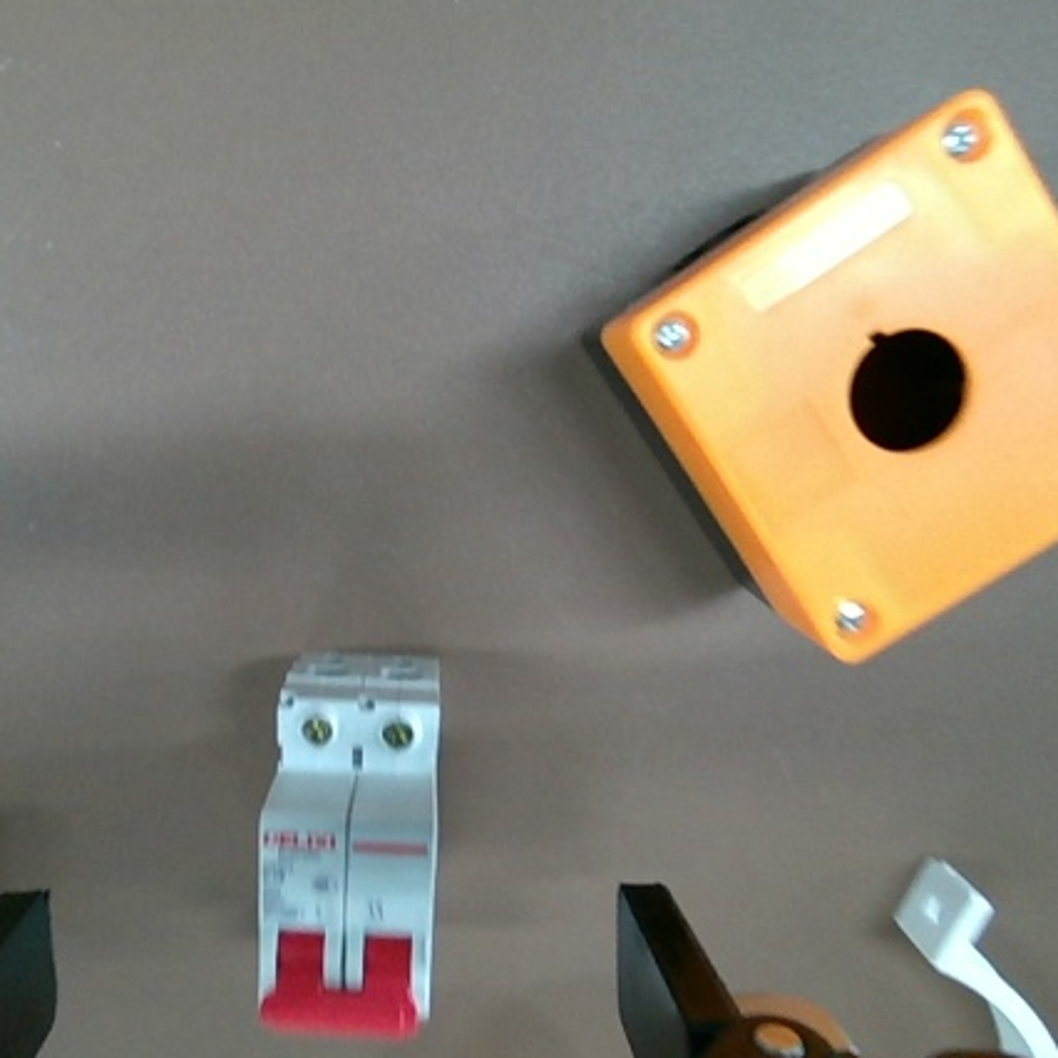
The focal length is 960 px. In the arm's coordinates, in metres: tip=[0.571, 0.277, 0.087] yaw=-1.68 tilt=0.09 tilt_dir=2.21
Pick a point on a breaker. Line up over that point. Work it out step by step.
Breaker: at (351, 805)
Spot straight below the gripper: (352, 827)
Error right in the image ≈ -0.001 m
Error up in the image ≈ 0.001 m
Image right, in the arm's axes = (cos(yaw), sin(yaw)) = (cos(-1.68), sin(-1.68)) = (-0.109, -0.994)
Image up, in the arm's axes = (-sin(yaw), cos(yaw)) = (0.994, -0.109)
Move = error right · image right + error up · image up = -0.001 · (-0.109, -0.994) + 0.001 · (0.994, -0.109) = (0.001, 0.001) m
New position = tip + move = (0.571, 0.277) + (0.001, 0.001) = (0.572, 0.278) m
Distance to move = √(0.001² + 0.001²) = 0.001 m
Already lined up (within 0.02 m)? 0.001 < 0.02, so yes
